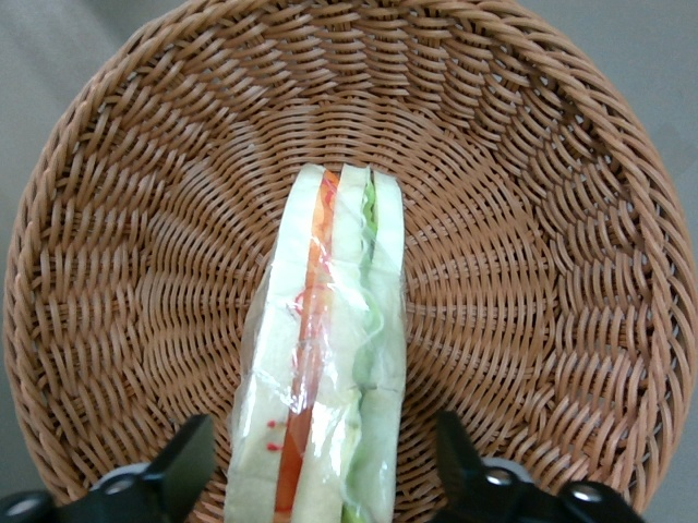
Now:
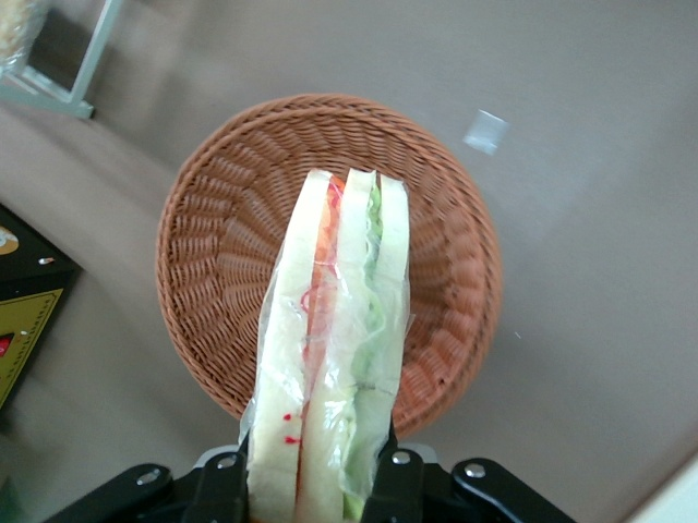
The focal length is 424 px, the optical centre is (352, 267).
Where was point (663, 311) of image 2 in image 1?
out of view
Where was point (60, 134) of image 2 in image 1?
out of view
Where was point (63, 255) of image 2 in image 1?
out of view
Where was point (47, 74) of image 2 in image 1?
out of view
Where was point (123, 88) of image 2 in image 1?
out of view
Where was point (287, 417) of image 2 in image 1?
moved
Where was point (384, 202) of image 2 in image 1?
moved
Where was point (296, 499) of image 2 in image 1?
moved
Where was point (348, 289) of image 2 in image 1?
moved
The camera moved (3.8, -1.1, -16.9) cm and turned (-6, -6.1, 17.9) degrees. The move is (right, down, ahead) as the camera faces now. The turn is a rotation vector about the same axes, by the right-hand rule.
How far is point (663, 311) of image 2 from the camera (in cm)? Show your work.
In image 1: out of view, so can't triangulate
Depth ≈ 34.6 cm
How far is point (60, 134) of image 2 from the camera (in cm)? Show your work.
In image 1: out of view, so can't triangulate
Depth ≈ 44.6 cm
